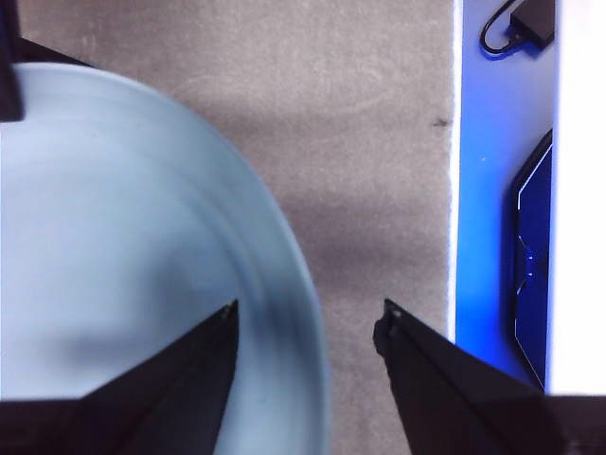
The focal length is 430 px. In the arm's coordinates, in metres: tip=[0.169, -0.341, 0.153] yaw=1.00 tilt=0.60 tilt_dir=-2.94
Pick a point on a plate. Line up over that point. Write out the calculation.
Plate: pixel (139, 225)
Going straight down, the gripper lands at: (420, 288)
Error right in the picture: about -0.083 m
Error up in the picture: about 0.035 m
Picture right, in the arm's axes = (cos(yaw), sin(yaw)) = (cos(1.00), sin(1.00)) = (0.540, 0.841)
Picture up, in the arm's axes = (-sin(yaw), cos(yaw)) = (-0.841, 0.540)
Move = error right * picture right + error up * picture up = -0.083 * (0.540, 0.841) + 0.035 * (-0.841, 0.540) = (-0.074, -0.051) m
Target = tip + move = (0.169, -0.341) + (-0.074, -0.051) = (0.095, -0.392) m
Length of the move = sqrt((-0.074)^2 + (-0.051)^2) = 0.090 m
Lined up before moving (within 0.02 m)? 0.090 >= 0.02, so no
